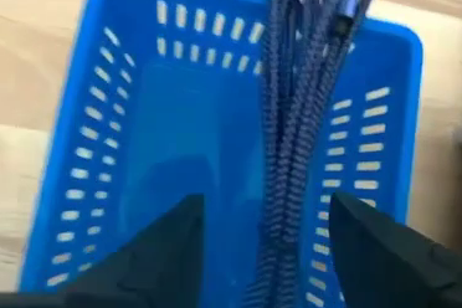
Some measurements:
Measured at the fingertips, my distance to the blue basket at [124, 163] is 0.086 m.
